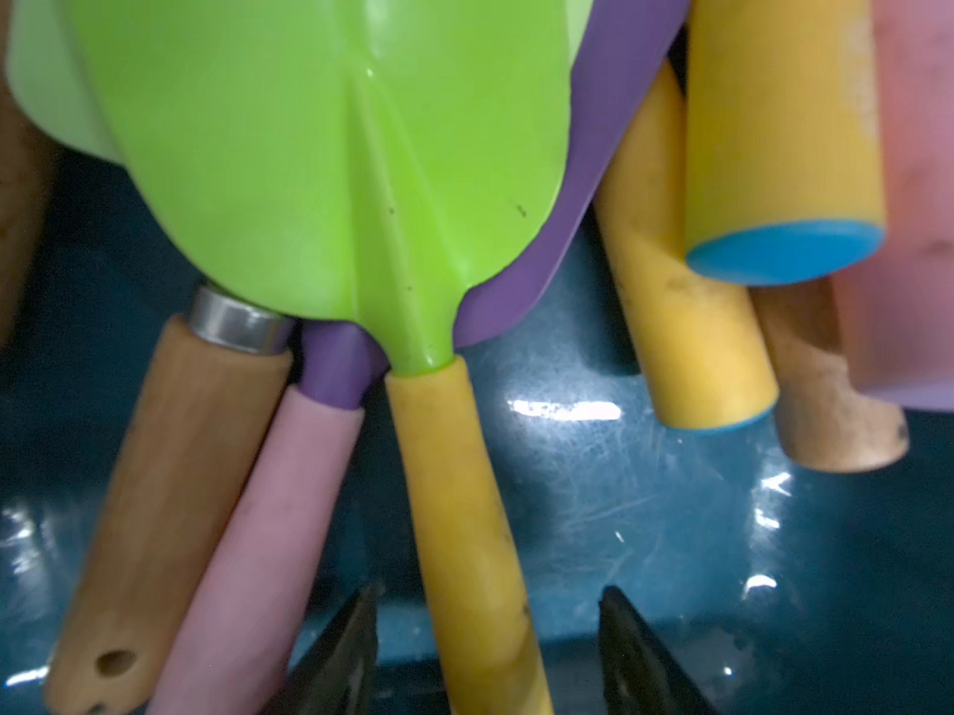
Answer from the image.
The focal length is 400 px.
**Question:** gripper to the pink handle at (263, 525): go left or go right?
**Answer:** Left

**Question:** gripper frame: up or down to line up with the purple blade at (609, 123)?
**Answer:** Up

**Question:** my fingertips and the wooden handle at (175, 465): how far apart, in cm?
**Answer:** 7.1 centimeters

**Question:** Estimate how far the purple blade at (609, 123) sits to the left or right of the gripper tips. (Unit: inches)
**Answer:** Right: 0.9 inches

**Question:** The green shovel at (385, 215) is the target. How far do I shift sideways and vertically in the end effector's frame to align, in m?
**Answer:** Left: 0.019 meters and up: 0.076 meters

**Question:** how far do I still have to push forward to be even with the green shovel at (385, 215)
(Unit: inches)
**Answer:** 0.4 inches

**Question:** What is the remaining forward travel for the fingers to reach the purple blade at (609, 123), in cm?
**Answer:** 2.4 centimeters

